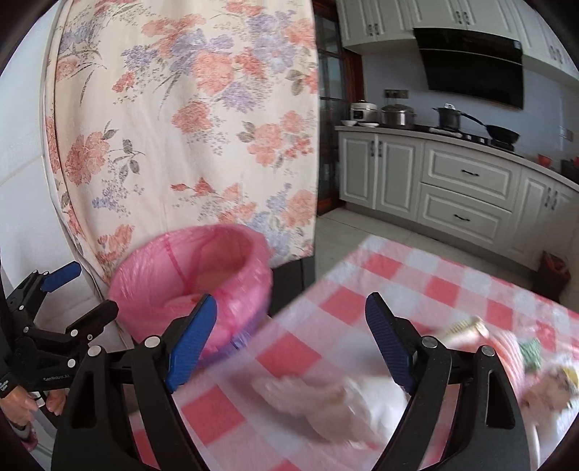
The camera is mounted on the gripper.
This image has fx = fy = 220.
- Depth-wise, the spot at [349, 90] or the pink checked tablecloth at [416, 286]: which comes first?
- The pink checked tablecloth at [416, 286]
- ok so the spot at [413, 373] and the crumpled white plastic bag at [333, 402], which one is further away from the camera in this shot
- The crumpled white plastic bag at [333, 402]
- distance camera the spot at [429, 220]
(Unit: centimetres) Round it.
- 144 centimetres
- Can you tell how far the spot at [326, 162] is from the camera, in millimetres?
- 2066 millimetres
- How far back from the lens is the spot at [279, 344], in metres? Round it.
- 0.25 metres
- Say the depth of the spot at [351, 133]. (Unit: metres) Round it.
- 1.65 metres
